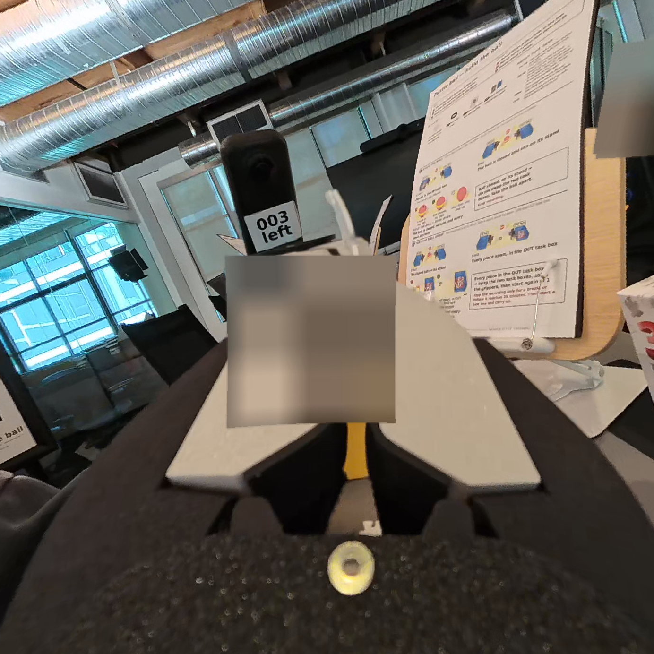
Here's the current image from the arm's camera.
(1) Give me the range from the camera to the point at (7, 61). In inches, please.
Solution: 95.8 in.
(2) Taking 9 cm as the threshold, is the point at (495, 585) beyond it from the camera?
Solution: No.
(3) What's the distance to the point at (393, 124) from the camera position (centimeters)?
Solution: 463.1 cm.
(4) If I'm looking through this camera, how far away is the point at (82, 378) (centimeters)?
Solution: 430.7 cm.
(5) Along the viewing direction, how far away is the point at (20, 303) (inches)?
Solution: 209.3 in.
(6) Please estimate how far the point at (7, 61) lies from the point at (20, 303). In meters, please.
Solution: 3.732 m.
